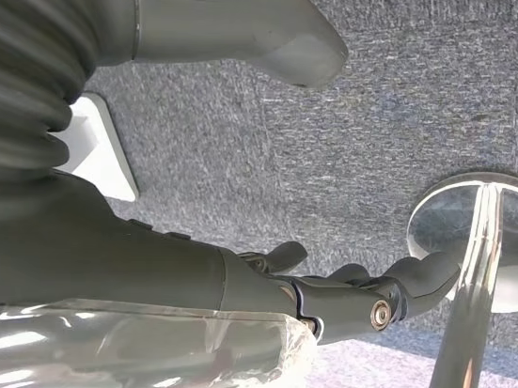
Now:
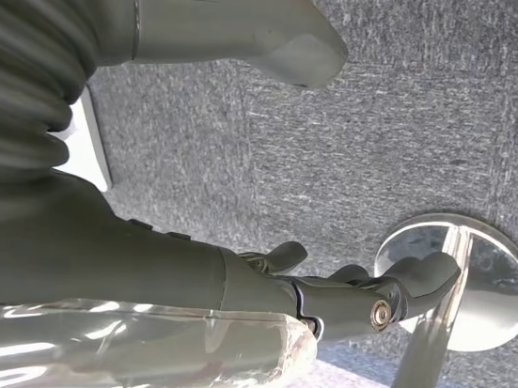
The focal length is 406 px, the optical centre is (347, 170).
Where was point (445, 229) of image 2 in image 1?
[474, 188]
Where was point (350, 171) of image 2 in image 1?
[370, 144]
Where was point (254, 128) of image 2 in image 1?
[269, 114]
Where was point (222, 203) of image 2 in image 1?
[247, 196]
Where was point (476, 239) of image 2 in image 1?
[507, 193]
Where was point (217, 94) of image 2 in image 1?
[229, 86]
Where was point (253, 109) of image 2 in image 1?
[266, 95]
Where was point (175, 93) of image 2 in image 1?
[188, 92]
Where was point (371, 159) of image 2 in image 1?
[390, 128]
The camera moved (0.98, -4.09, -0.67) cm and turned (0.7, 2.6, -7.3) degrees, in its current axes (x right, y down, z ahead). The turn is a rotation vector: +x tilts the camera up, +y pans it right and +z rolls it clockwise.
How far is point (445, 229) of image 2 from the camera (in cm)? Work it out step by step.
Same point in image 1: (474, 188)
Lens distortion: small
Corrected for the turn = (474, 188) rotated by (-0.7, -2.6, 7.3) degrees = (451, 207)
Parallax in y = 207 − 229 = -22 px
Pixels from centre = 207 − 170 = 37 px
Depth = (focal length × move down − pixels from centre × move ahead) / parallax = (406 × (-4.09) − 37 × (-0.67)) / (-22) = (-1660.54 − (-24.79)) / (-22) = -1635.75 / (-22) = 74.4 cm
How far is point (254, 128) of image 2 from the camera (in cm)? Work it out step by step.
Same point in image 1: (269, 114)
Lens distortion: small
Corrected for the turn = (269, 114) rotated by (-0.7, -2.6, 7.3) degrees = (257, 108)
Parallax in y = 108 − 128 = -20 px
Pixels from centre = 108 − 170 = -62 px
Depth = (focal length × move down − pixels from centre × move ahead) / parallax = (406 × (-4.09) − (-62) × (-0.67)) / (-20) = (-1660.54 − 41.54) / (-20) = -1702.08 / (-20) = 85.1 cm
